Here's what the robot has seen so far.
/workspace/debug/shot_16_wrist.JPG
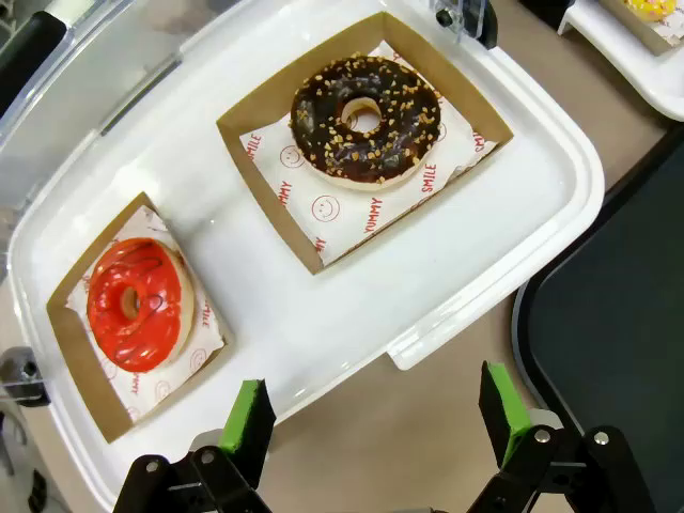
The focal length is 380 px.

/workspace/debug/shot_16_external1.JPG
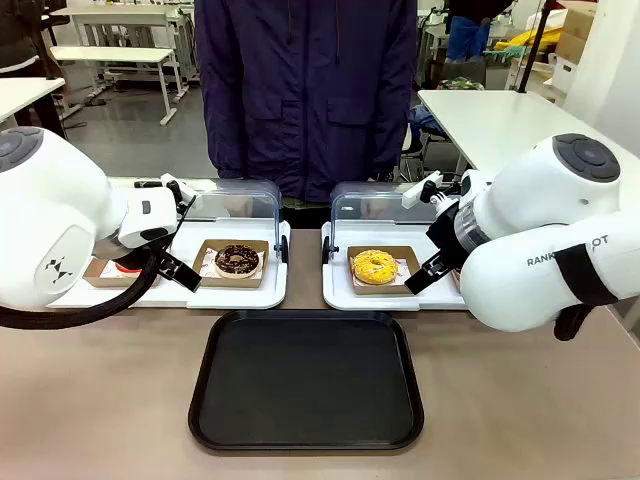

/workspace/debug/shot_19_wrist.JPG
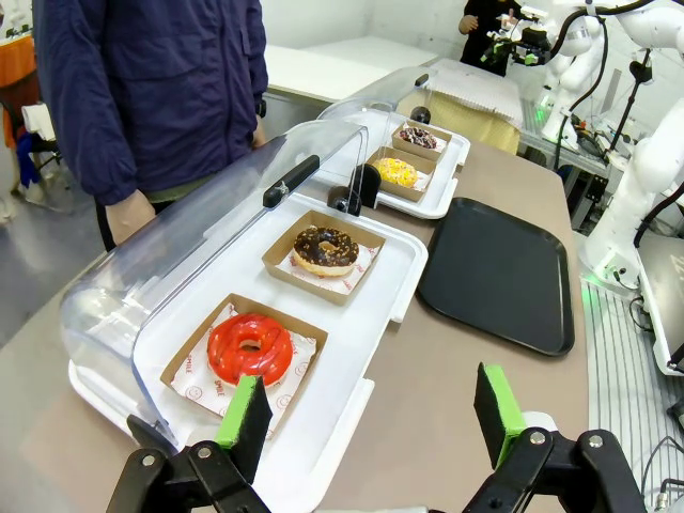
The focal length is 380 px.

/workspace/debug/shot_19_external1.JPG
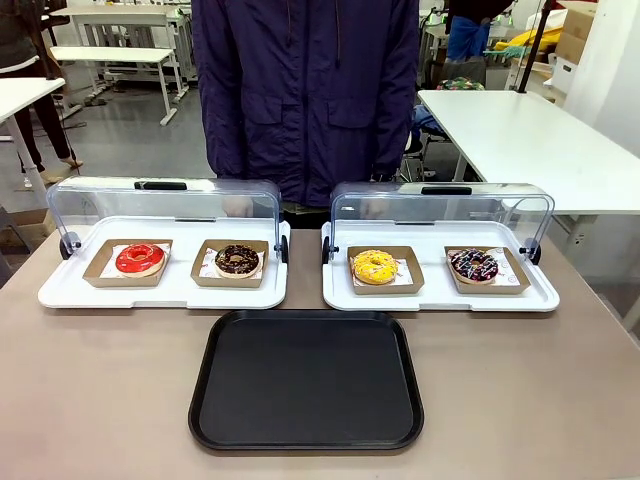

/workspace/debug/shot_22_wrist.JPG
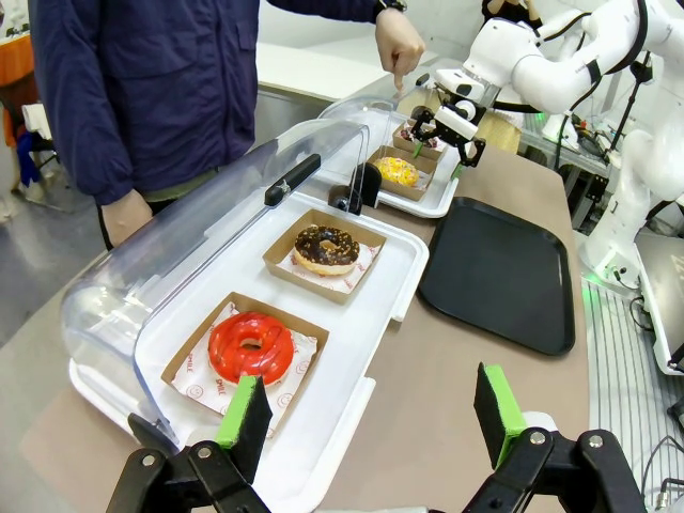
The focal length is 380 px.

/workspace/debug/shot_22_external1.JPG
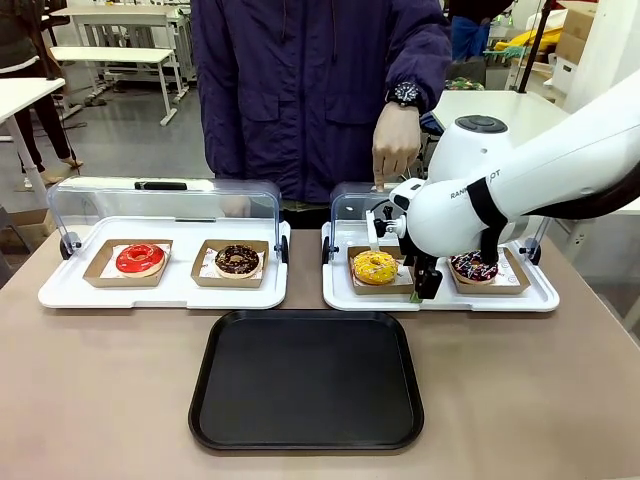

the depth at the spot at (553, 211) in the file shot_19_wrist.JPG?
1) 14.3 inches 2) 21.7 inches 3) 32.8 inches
3
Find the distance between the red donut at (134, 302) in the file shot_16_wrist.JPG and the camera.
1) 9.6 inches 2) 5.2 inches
1
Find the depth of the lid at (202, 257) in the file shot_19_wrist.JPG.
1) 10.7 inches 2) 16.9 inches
1
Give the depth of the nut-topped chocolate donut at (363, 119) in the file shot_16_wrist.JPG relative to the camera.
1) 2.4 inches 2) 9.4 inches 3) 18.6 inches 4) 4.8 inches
2
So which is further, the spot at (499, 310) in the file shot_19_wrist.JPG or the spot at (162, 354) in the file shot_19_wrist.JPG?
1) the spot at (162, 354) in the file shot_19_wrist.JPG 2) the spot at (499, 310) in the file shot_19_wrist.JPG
2
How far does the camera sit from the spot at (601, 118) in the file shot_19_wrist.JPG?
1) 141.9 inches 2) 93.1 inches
2
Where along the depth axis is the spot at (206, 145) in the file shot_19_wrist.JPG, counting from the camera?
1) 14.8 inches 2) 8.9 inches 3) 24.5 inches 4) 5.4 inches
3
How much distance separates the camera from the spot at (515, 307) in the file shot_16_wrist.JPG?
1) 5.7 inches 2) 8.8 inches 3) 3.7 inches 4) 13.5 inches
2
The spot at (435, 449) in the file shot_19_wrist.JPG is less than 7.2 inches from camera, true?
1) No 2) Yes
1
